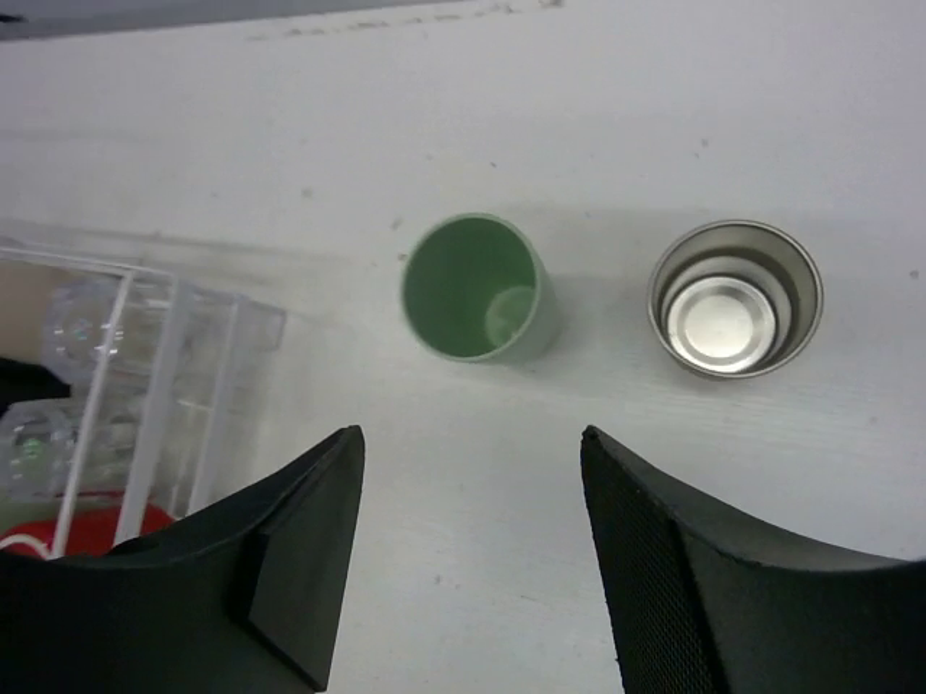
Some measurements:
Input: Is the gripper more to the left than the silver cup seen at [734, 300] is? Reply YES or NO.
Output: YES.
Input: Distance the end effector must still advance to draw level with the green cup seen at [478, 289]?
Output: Roughly 7.5 in.
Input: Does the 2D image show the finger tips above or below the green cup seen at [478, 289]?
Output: Below.
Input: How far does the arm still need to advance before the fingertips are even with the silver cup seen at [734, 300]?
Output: Roughly 6.6 in.
